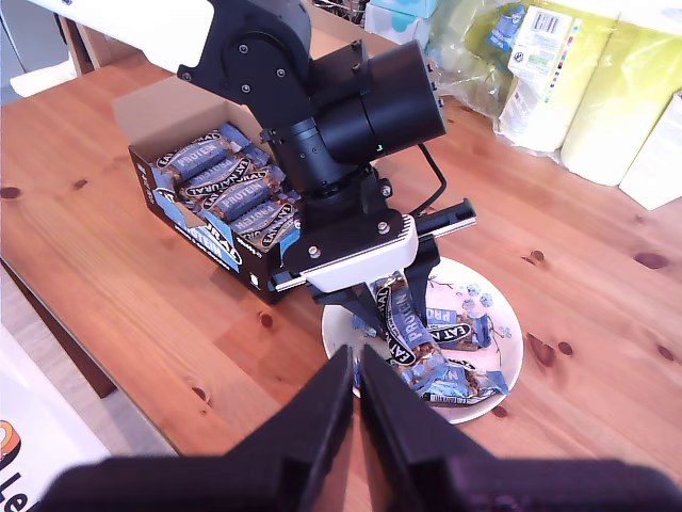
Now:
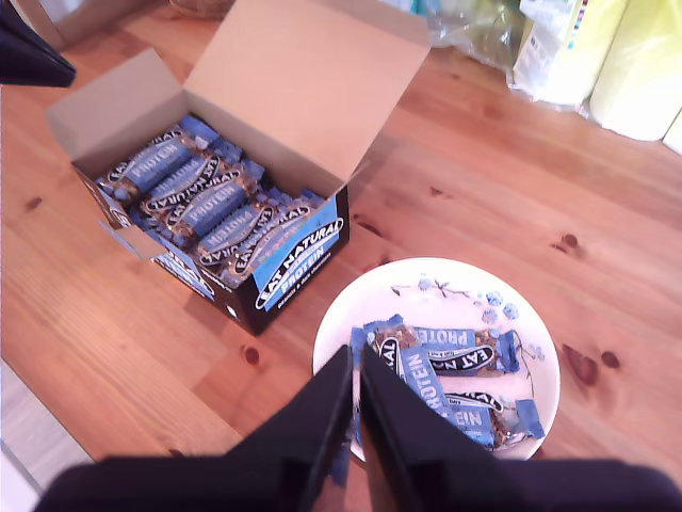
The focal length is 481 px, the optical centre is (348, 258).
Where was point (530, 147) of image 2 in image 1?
[509, 181]
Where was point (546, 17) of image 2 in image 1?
[528, 75]
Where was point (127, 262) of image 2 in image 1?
[161, 239]
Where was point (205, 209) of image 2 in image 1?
[235, 199]
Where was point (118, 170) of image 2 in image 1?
[166, 159]
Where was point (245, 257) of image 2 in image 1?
[271, 235]
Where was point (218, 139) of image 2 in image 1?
[250, 145]
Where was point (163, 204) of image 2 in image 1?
[200, 191]
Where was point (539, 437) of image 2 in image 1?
[504, 393]
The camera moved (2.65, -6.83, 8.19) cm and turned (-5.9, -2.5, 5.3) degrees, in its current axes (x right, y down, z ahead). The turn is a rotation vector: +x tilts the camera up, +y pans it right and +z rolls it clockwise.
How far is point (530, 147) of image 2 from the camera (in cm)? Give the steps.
Same point in image 1: (509, 181)
Lens distortion: small
Without the rotation = (509, 181) rotated by (5.9, 2.5, -5.3) degrees = (526, 111)
Shift in y = 111 − 147 = -36 px
Pixels from centre = 111 − 258 = -147 px
Depth = (focal length × move down − pixels from centre × move ahead) ÷ shift = (481 × (-6.83) − (-147) × 8.19) ÷ (-36) = (-3285.23 − (-1203.93)) ÷ (-36) = -2081.3 ÷ (-36) = 57.8 cm
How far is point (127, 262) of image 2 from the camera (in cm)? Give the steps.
Same point in image 1: (161, 239)
Lens distortion: small
Without the rotation = (161, 239) rotated by (5.9, 2.5, -5.3) degrees = (180, 206)
Shift in y = 206 − 262 = -56 px
Pixels from centre = 206 − 258 = -52 px
Depth = (focal length × move down − pixels from centre × move ahead) ÷ shift = (481 × (-6.83) − (-52) × 8.19) ÷ (-56) = (-3285.23 − (-425.88)) ÷ (-56) = -2859.35 ÷ (-56) = 51.1 cm
